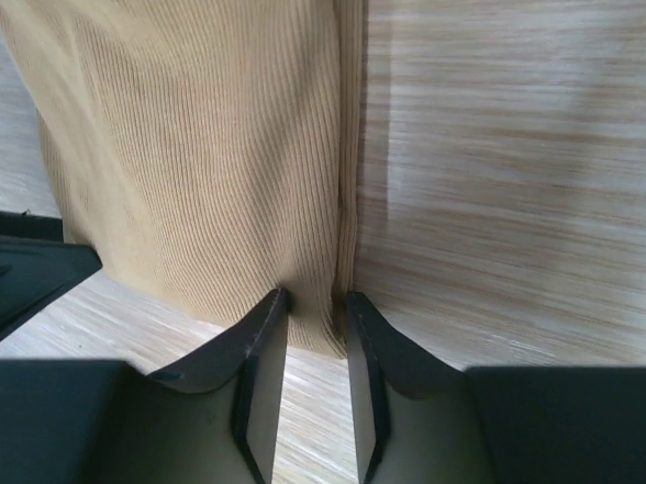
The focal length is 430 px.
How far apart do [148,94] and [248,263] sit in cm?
6.6

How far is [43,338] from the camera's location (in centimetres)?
34.8

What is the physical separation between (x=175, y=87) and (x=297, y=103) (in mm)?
46

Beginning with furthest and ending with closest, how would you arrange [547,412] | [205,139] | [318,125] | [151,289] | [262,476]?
[151,289] > [205,139] > [318,125] > [262,476] > [547,412]

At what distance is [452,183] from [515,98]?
2.6 centimetres

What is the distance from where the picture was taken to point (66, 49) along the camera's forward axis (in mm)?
155

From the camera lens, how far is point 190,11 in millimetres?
123

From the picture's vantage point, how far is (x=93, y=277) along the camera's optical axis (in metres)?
0.257

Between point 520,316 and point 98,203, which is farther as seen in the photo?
point 98,203

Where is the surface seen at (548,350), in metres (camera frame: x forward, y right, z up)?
(0.120, 0.064, -0.031)

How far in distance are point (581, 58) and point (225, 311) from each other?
134 mm

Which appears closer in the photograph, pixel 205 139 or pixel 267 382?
pixel 267 382

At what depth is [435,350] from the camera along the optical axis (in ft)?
0.463

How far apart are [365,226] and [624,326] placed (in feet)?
0.245

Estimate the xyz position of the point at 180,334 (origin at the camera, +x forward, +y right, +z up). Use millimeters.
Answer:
(226, -75, -49)

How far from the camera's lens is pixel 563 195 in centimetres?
10.4

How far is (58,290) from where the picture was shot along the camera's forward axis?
19.7cm

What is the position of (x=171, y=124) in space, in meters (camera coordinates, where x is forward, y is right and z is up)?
(0.144, -0.051, 0.039)

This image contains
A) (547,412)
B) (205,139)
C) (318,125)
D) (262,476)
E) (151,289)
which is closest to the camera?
(547,412)

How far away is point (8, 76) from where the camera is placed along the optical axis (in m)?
0.224

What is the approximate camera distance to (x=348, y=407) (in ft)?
0.575

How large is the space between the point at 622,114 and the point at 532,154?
1.9cm

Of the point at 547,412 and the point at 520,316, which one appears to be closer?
the point at 547,412
